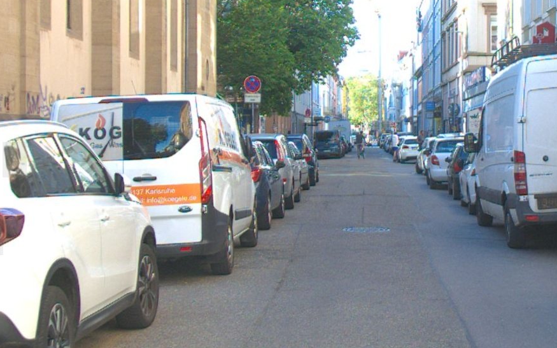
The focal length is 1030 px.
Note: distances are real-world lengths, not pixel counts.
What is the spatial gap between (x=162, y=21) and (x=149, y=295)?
75.8 ft

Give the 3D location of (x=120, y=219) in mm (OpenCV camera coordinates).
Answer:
(-1116, 304, 7526)

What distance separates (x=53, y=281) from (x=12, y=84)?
13031 millimetres

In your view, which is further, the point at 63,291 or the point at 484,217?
the point at 484,217

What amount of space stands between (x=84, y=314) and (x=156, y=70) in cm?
2486

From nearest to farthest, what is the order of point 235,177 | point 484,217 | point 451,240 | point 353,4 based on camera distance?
1. point 235,177
2. point 451,240
3. point 484,217
4. point 353,4

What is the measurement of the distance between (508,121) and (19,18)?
353 inches

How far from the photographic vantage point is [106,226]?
23.5 ft

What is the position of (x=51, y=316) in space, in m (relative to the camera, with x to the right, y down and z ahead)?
(-1.25, 0.76, 5.95)

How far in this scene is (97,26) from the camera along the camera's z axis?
81.8 ft

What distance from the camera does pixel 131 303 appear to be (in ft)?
26.2

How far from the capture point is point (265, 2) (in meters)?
42.8

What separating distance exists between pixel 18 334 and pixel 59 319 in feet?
1.97

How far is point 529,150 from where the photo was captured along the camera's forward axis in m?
13.7

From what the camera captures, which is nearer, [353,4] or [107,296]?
[107,296]

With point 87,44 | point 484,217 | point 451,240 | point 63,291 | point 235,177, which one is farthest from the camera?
point 87,44

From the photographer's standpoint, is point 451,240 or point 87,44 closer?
point 451,240

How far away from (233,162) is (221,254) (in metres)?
1.09

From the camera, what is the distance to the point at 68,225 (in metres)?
6.30

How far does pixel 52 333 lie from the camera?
5.89 metres

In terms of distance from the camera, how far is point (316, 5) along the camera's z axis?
54.5 m

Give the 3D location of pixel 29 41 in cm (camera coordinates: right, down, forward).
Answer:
(-438, -226, 1873)

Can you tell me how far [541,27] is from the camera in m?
30.3
